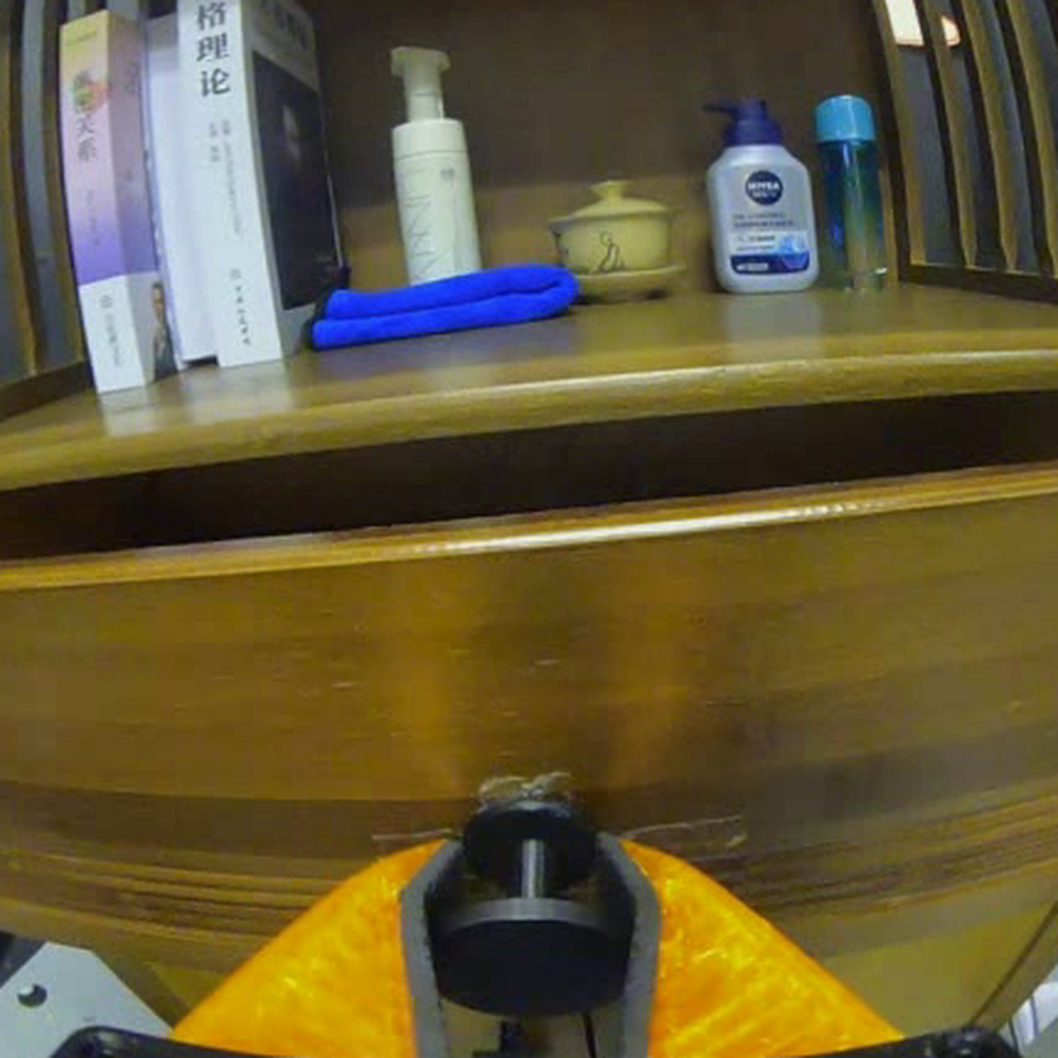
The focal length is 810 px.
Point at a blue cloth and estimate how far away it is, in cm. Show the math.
Position in the image: (522, 291)
Opposite edges: (313, 322), (576, 285)
Size in pixels = sqrt((576 - 313)**2 + (322 - 285)**2) = 266 px
True size ~ 13.0 cm
Depth = focal length * true size / size in pixels = 810 * 13.0 / 266 = 39.6 cm
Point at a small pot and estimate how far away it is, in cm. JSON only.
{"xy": [611, 237], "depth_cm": 42.2}
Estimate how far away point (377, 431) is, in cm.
21.4
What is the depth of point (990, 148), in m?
0.343
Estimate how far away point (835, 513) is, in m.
0.132
